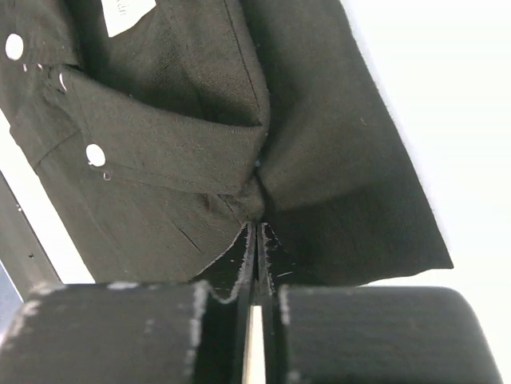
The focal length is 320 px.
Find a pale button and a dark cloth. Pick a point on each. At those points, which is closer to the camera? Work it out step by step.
Pale button: at (14, 42), depth ≈ 17.0 cm
Dark cloth: at (181, 96), depth ≈ 14.4 cm
Compare the depths: 14.4 < 17.0
Closer to the camera: dark cloth
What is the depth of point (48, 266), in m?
0.331
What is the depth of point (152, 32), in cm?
14.2
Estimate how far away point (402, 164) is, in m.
0.122
